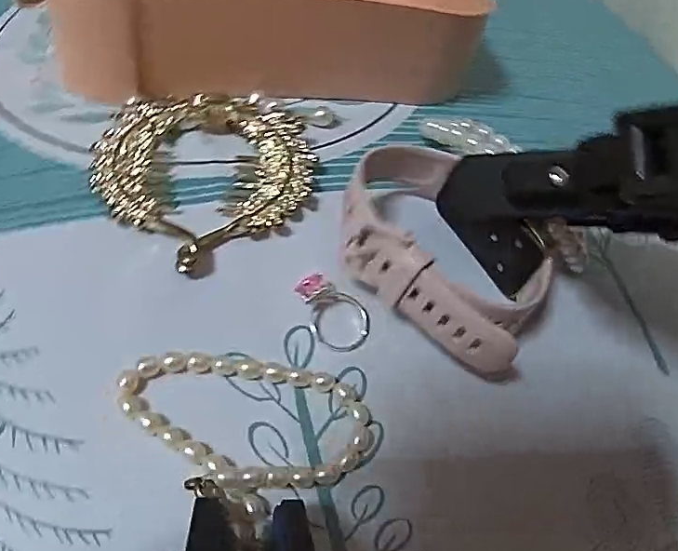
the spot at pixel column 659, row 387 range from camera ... 17.3 cm
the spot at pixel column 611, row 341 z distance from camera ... 17.9 cm
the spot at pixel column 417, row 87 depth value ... 22.4 cm
